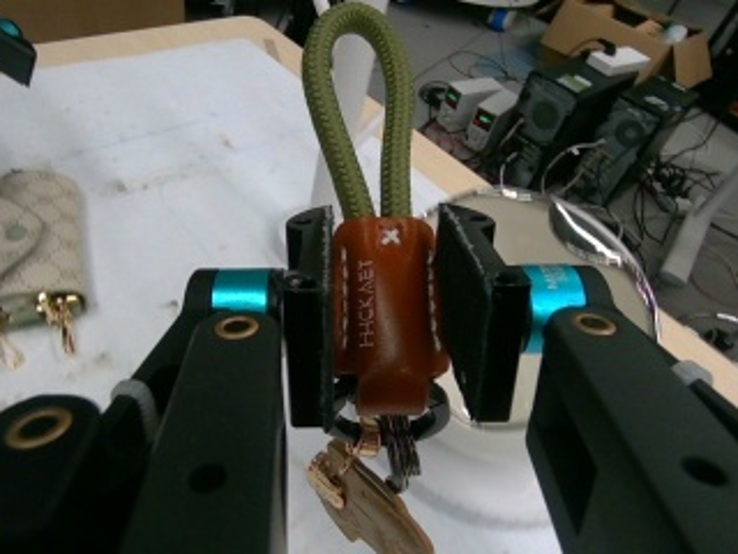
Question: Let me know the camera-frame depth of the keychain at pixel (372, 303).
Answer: Around 10.7 cm.

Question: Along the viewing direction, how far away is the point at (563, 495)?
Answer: Around 7.3 cm.

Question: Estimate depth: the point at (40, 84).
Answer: Around 42.3 cm.

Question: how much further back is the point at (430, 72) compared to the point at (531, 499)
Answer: Around 183.7 cm.

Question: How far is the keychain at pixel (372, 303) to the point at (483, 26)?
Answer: Around 283.0 cm.

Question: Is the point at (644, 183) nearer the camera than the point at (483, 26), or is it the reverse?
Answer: The point at (644, 183).

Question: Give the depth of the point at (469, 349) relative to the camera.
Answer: Around 9.4 cm.

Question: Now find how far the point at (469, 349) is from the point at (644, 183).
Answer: Around 192.2 cm.

